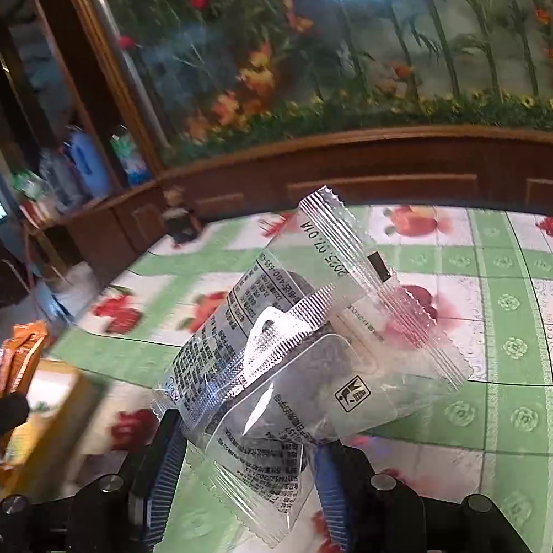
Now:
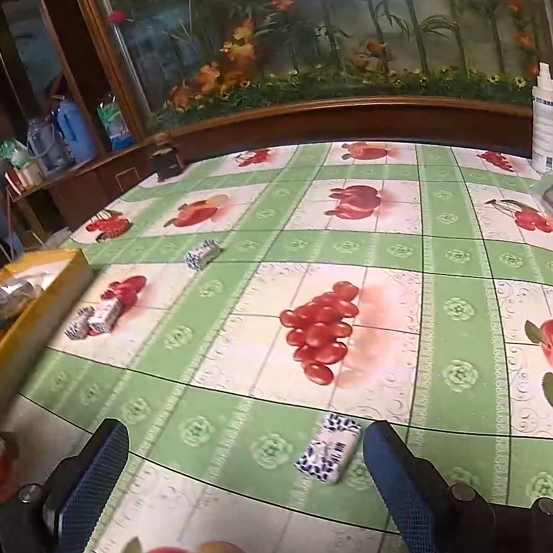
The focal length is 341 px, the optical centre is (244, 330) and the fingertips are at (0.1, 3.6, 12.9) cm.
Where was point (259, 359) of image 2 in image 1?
out of view
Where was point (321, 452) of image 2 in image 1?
out of view
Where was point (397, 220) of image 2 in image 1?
[458, 355]
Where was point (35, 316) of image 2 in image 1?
[43, 450]
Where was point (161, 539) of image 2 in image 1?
out of view
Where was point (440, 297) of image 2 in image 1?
[498, 492]
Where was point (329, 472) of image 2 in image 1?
out of view
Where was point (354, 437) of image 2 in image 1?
out of view
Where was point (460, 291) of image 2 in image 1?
[521, 480]
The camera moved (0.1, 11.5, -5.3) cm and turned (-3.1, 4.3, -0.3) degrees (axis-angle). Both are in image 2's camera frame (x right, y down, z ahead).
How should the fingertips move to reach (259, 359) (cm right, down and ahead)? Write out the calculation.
Same point in image 1: out of view, so can't triangulate
Estimated depth ≈ 22.1 cm
Right of the camera = (x - centre x) × depth / focal length = (259 - 244) × 22.1 / 341 = 1.0 cm
Down from the camera = (y - centre y) × depth / focal length = (359 - 330) × 22.1 / 341 = 1.9 cm
From the fingertips = (right, down, depth) - fingertips = (1.0, 1.9, 22.1) - (0.1, 3.6, 12.9) = (0.9, -1.7, 9.2) cm
Between the fingers? no
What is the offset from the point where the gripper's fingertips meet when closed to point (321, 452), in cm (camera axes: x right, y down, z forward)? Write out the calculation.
Same point in image 1: out of view, so can't triangulate
Estimated depth ≈ 15.0 cm
Right of the camera ≈ 3.6 cm
Down from the camera ≈ 5.7 cm
From the fingertips = (right, down, depth) - fingertips = (3.6, 5.7, 15.0) - (0.1, 3.6, 12.9) = (3.5, 2.1, 2.1) cm
Between the fingers? no
